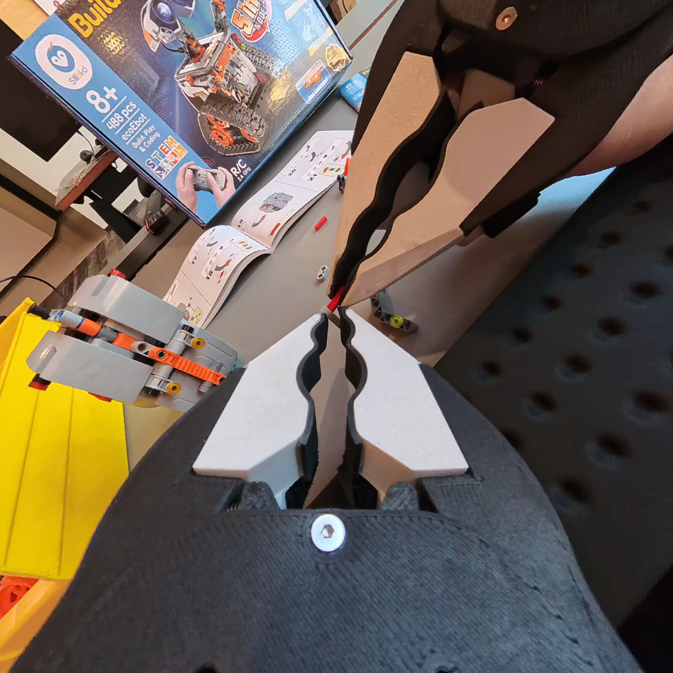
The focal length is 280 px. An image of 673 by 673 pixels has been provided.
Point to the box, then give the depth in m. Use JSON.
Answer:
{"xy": [175, 98], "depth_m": 0.335}

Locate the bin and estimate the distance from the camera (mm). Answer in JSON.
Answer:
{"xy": [54, 455], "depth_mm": 209}

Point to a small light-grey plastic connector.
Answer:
(330, 314)

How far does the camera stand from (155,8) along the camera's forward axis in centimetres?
31.0

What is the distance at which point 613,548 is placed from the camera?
92mm

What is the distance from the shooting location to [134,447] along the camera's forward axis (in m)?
0.267

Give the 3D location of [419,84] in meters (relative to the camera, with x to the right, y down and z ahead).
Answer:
(0.032, -0.097, 0.108)

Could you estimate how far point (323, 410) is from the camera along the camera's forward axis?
0.625 ft

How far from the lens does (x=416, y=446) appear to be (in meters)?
0.069

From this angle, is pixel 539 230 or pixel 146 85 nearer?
pixel 539 230

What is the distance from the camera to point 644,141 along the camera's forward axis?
0.382 feet

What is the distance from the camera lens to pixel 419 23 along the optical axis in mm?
107

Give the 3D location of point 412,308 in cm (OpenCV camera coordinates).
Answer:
(5.2, -1.9, 19.4)

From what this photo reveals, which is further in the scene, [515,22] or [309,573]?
[515,22]

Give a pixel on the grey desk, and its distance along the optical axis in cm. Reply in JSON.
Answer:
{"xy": [284, 298], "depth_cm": 26.5}

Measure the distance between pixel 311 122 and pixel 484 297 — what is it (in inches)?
16.13

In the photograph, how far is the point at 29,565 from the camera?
0.154 meters

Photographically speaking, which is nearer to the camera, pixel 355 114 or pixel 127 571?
pixel 127 571

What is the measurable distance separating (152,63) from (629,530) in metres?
0.533

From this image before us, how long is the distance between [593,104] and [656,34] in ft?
0.060

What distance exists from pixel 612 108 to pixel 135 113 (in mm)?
439
